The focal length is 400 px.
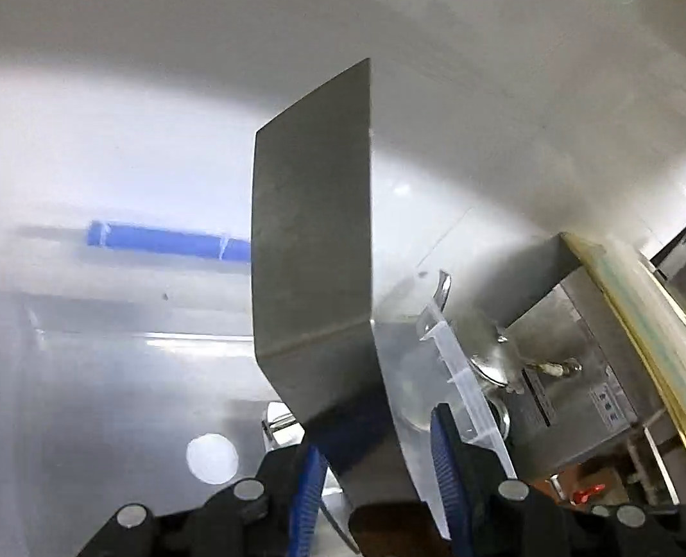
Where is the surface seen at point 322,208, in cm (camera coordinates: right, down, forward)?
(-0.5, -1.6, 9.1)

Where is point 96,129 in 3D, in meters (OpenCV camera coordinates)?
(-0.172, -0.109, 0.224)

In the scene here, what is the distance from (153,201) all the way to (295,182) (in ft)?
0.786

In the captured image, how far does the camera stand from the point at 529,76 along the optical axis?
0.965 feet

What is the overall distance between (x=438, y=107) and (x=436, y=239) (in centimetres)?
16.5

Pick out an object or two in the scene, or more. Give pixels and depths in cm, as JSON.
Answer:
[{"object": "metal spatula", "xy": [317, 269], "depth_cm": 8.8}, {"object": "steel appliance", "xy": [574, 384], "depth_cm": 46.0}]

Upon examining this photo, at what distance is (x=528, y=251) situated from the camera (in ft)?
1.642

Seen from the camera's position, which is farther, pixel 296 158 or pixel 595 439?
pixel 595 439

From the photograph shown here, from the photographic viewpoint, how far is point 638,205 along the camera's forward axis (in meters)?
0.489

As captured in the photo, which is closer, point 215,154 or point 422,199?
point 215,154

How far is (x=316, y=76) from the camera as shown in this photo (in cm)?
25.7

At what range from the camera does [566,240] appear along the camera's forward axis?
49.3cm

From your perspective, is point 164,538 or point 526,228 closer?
point 164,538

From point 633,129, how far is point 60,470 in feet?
2.251

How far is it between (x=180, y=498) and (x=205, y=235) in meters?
0.226

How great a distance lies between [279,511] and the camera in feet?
0.242

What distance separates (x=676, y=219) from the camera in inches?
22.03

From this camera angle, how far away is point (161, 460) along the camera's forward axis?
0.958 feet
